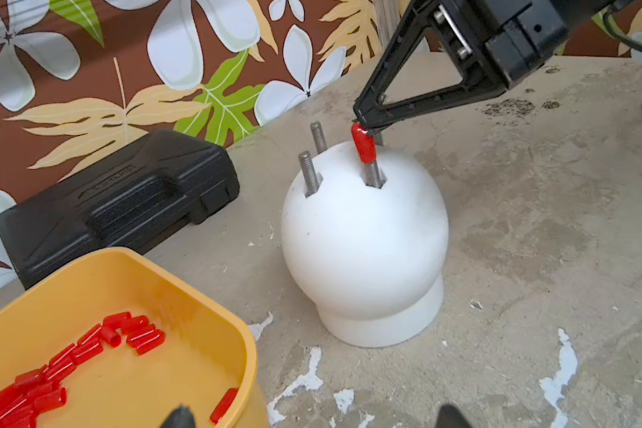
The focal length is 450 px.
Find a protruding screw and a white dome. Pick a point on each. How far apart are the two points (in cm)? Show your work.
Protruding screw: at (373, 174), depth ~ 27.5 cm
White dome: at (365, 236), depth ~ 27.0 cm
Offset in the image plane ~ 3.5 cm
Depth offset = 27.5 - 27.0 = 0.5 cm
Distance = sqrt(offset in the image plane**2 + depth offset**2) = sqrt(3.5**2 + 0.5**2) = 3.5 cm
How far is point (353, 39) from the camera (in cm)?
86.2
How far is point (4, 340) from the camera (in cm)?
35.1
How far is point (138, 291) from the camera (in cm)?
38.5
